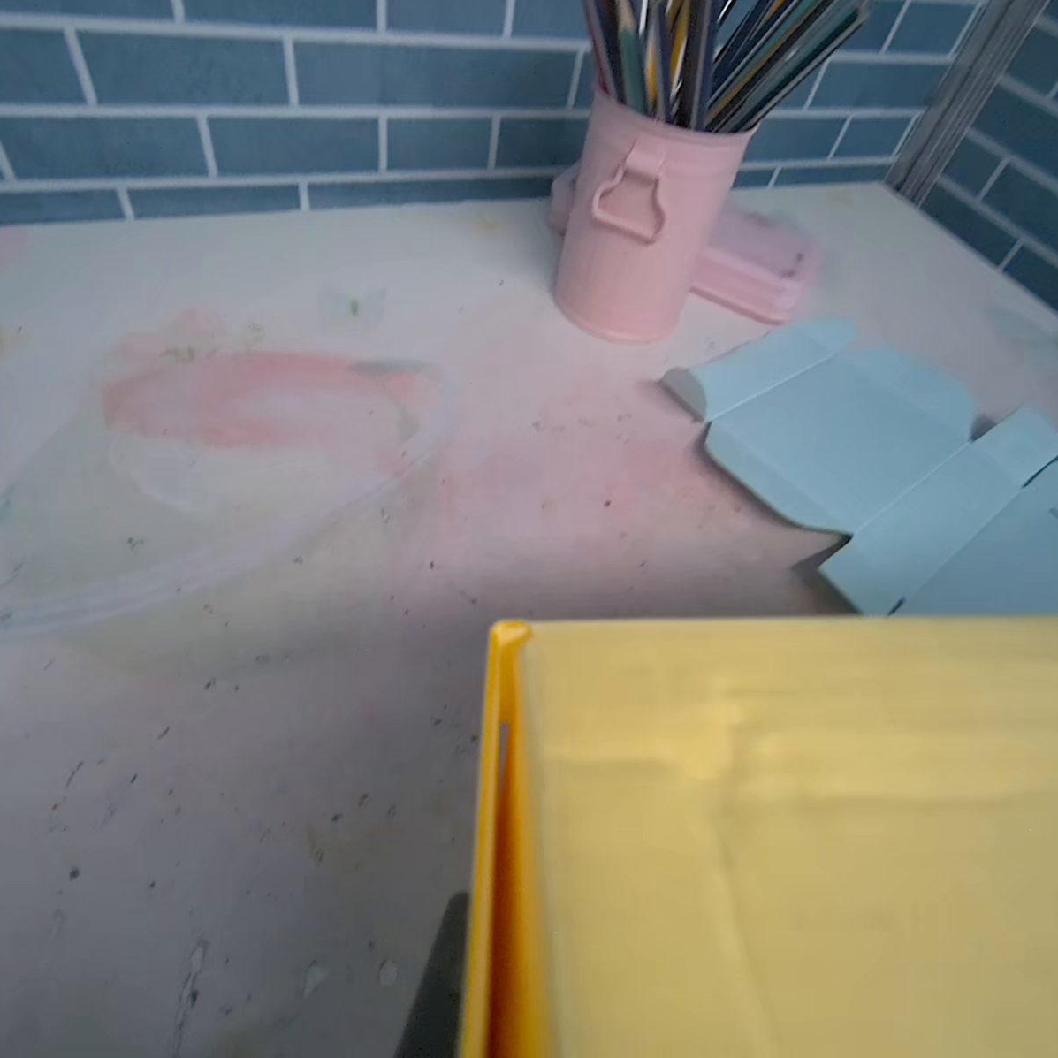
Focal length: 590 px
A grasp on the pink pencil cup at (658, 171) requires a jaw opening of about 0.085 m.
In camera coordinates, the yellow sheet at (917, 839) has a depth of 0.078 m.
The actual distance between the pink case at (758, 268) and the yellow sheet at (917, 839) is close to 0.442 m.
Measured from the camera, the pink case at (758, 268) is 0.425 m away.
